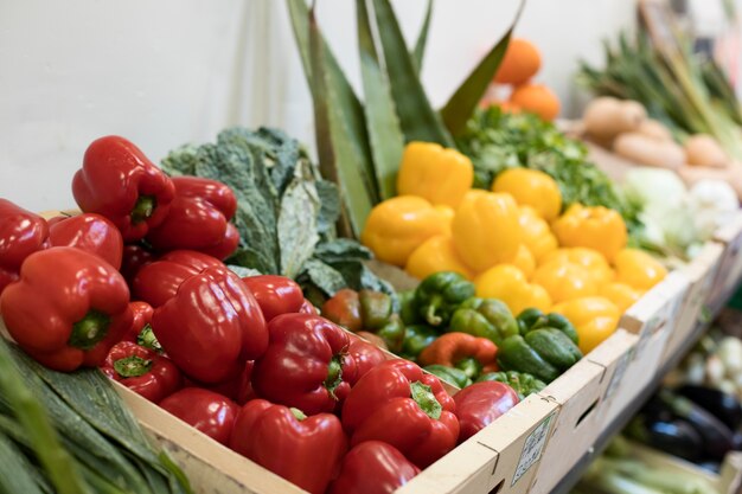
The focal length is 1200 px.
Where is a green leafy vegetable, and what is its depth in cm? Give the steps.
Location: (280, 210)
Opposite edges: (213, 143), (387, 290)
Apparent span = √((387 − 213)² + (290 − 143)²) = 228 px
Actual span ≈ 24.0 cm
Depth = focal length × actual span / apparent span = 1200 × 24.0 / 228 = 126.3 cm
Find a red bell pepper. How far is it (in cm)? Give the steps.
Location: (402, 411)
Opposite edges: (352, 389), (458, 436)
Apparent span = √((458 − 352)² + (436 − 389)²) = 116 px
Actual span ≈ 9.4 cm
Depth = focal length × actual span / apparent span = 1200 × 9.4 / 116 = 97.2 cm
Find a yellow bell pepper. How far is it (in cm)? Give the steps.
Location: (401, 228)
Opposite edges: (364, 244), (439, 211)
Apparent span = √((439 − 364)² + (244 − 211)²) = 82 px
Actual span ≈ 9.7 cm
Depth = focal length × actual span / apparent span = 1200 × 9.7 / 82 = 142.0 cm
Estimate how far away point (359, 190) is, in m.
1.48
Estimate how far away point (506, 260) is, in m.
1.39
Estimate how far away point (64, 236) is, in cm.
98.1
